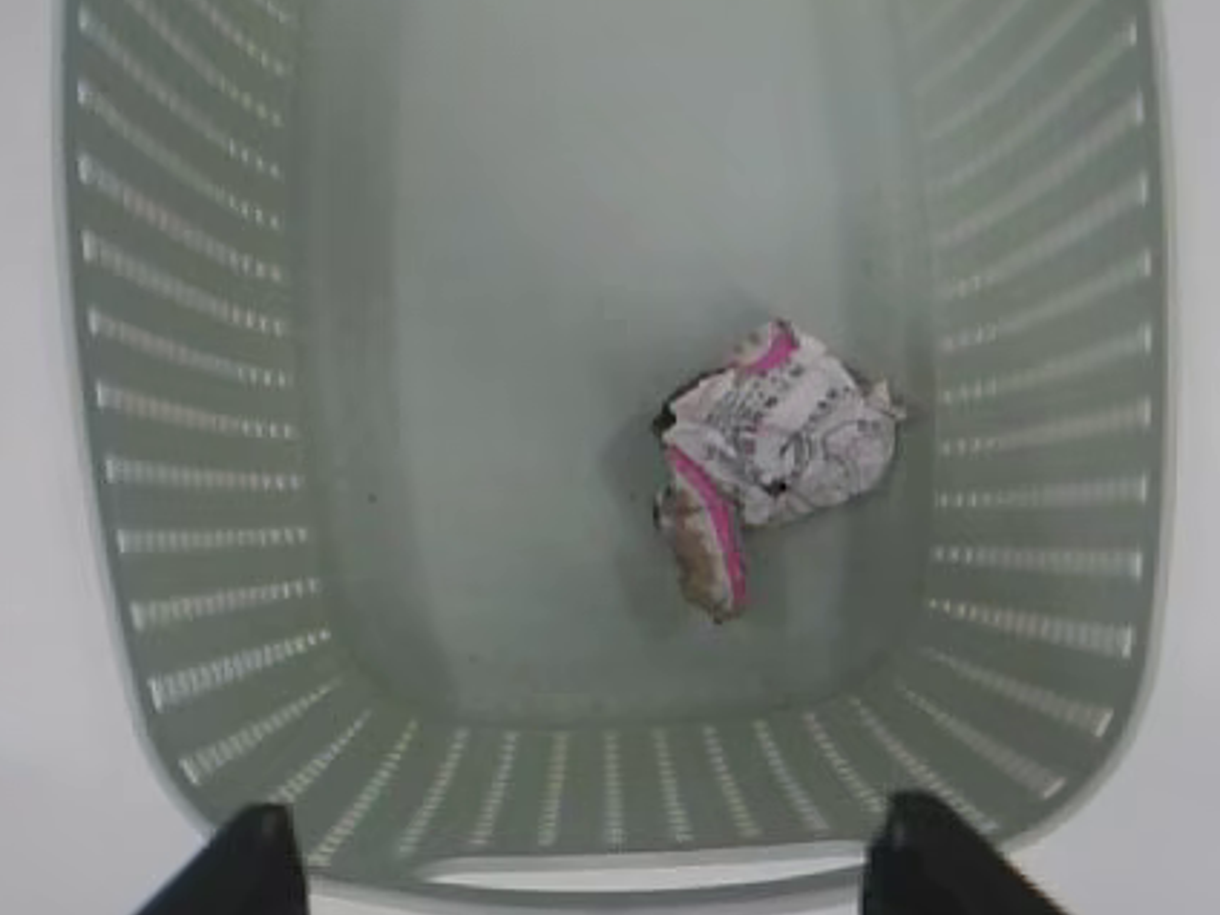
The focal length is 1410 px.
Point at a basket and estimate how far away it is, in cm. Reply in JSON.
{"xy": [433, 182], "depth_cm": 29.2}
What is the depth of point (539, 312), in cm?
29.1
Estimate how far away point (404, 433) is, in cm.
29.1
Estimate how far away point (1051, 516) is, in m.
0.23
